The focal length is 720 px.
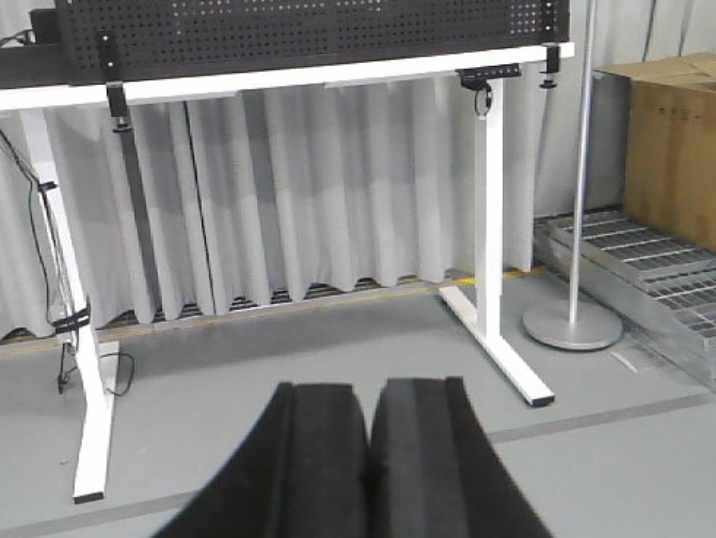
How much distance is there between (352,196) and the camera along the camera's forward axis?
2.244 meters

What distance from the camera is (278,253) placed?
7.369 ft

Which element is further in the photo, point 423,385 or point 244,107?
point 244,107

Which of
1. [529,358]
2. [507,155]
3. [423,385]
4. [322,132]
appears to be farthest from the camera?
[507,155]

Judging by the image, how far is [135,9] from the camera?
1.274 meters

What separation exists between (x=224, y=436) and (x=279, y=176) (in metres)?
0.786

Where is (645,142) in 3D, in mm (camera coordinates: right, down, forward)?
(876, -387, 2185)

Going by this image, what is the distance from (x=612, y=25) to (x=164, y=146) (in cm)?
148.4

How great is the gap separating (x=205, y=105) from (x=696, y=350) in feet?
4.702

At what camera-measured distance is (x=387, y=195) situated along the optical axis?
88.55 inches

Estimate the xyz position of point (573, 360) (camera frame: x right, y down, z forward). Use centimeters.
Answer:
(57.4, 24.3, 192.5)

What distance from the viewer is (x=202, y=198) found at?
2.071m

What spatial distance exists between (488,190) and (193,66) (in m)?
0.822

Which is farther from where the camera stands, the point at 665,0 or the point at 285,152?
the point at 665,0

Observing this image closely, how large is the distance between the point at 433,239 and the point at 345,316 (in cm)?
38.6

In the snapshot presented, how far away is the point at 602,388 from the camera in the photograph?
5.896 feet

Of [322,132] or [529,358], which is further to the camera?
[322,132]

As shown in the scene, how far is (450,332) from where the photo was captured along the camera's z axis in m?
2.101

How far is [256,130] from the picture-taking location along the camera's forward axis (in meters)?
2.076

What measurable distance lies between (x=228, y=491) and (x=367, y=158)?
7.015 ft

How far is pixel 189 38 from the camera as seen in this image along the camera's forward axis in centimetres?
131.3

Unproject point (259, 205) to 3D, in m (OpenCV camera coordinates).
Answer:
(-0.296, -0.192, 2.165)

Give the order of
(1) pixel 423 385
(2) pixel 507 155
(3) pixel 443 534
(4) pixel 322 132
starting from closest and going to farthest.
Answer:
(3) pixel 443 534
(1) pixel 423 385
(4) pixel 322 132
(2) pixel 507 155
